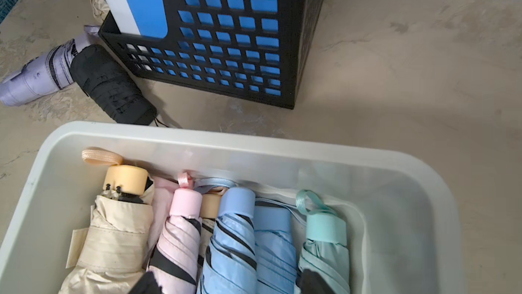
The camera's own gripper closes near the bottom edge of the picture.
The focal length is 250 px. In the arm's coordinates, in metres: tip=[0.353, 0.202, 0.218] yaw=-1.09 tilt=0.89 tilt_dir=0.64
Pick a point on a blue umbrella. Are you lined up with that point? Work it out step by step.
Blue umbrella: pixel (276, 270)
Spot straight below the gripper: (262, 273)
Gap right in the picture ≈ 0.013 m
Gap up in the picture ≈ 0.002 m
Picture right, in the arm's axes = (cos(yaw), sin(yaw)) = (cos(-1.09), sin(-1.09)) = (0.462, -0.887)
Picture up, in the arm's axes = (-sin(yaw), cos(yaw)) = (0.887, 0.462)
Move = gap right × picture right + gap up × picture up = 0.013 × (0.462, -0.887) + 0.002 × (0.887, 0.462) = (0.008, -0.011) m
New position = tip + move = (0.353, 0.202) + (0.008, -0.011) = (0.361, 0.191) m
Length of the move = √(0.008² + (-0.011)²) = 0.014 m
Lined up (within 0.02 m)? 0.014 < 0.02, so yes
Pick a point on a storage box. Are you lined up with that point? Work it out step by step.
Storage box: pixel (392, 199)
Spot straight below the gripper: (262, 273)
Gap right in the picture ≈ 0.099 m
Gap up in the picture ≈ 0.047 m
Picture right, in the arm's axes = (cos(yaw), sin(yaw)) = (cos(-1.09), sin(-1.09)) = (0.462, -0.887)
Picture up, in the arm's axes = (-sin(yaw), cos(yaw)) = (0.887, 0.462)
Move = gap right × picture right + gap up × picture up = 0.099 × (0.462, -0.887) + 0.047 × (0.887, 0.462) = (0.087, -0.066) m
New position = tip + move = (0.353, 0.202) + (0.087, -0.066) = (0.440, 0.136) m
Length of the move = √(0.087² + (-0.066)²) = 0.109 m
Lined up (within 0.02 m)? 0.109 ≥ 0.02, so no
